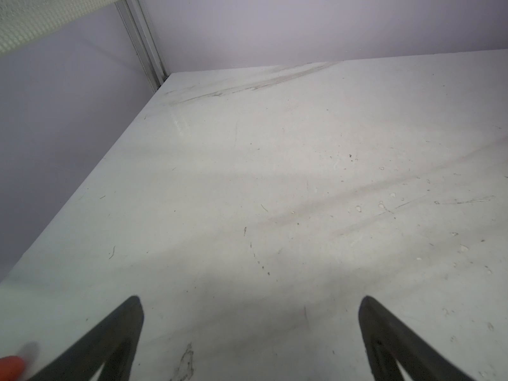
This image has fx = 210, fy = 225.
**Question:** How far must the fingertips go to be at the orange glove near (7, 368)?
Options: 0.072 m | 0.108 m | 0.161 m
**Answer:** 0.161 m

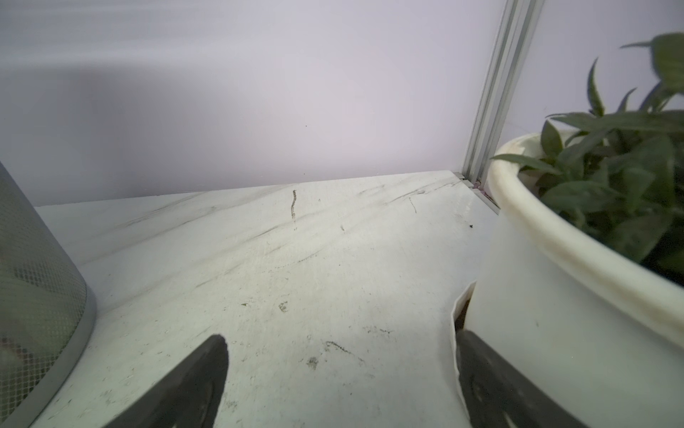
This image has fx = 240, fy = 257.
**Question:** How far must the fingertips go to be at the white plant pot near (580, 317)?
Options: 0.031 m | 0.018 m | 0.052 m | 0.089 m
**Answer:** 0.089 m

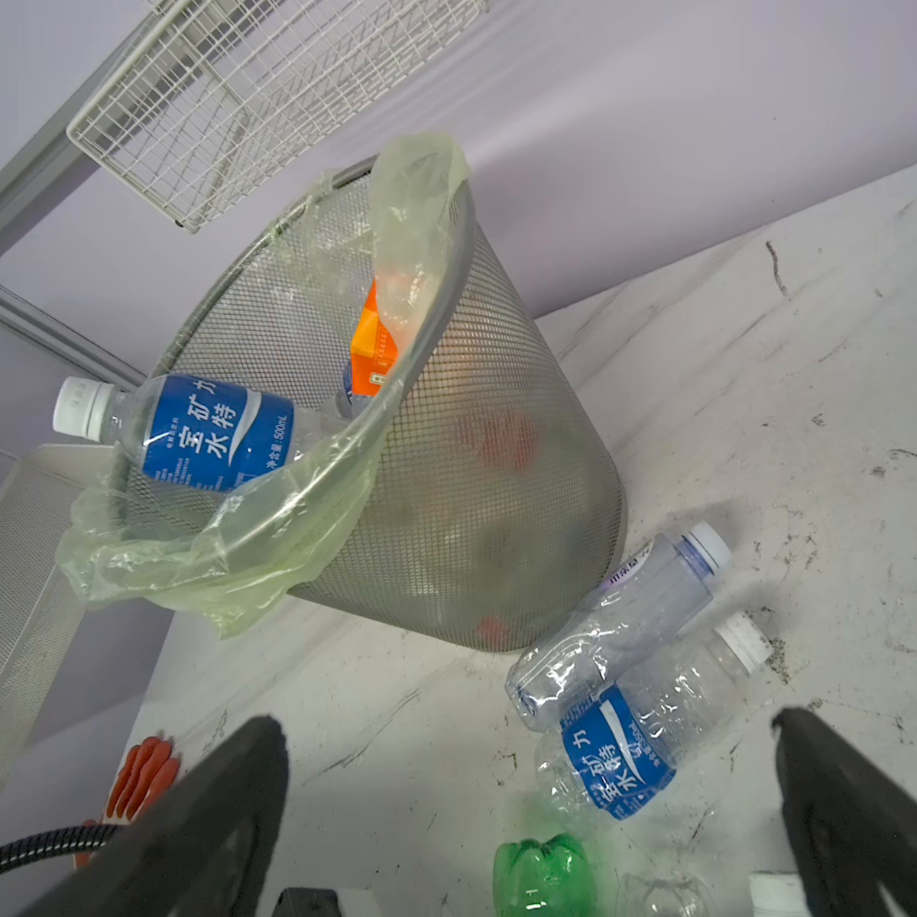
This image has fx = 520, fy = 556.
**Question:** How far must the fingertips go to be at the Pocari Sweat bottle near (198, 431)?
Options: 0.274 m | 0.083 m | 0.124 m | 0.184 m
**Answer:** 0.274 m

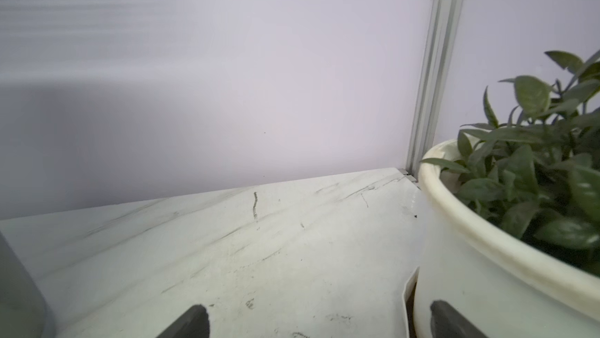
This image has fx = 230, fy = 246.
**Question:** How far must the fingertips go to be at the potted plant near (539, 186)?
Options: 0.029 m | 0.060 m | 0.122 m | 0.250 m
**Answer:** 0.122 m

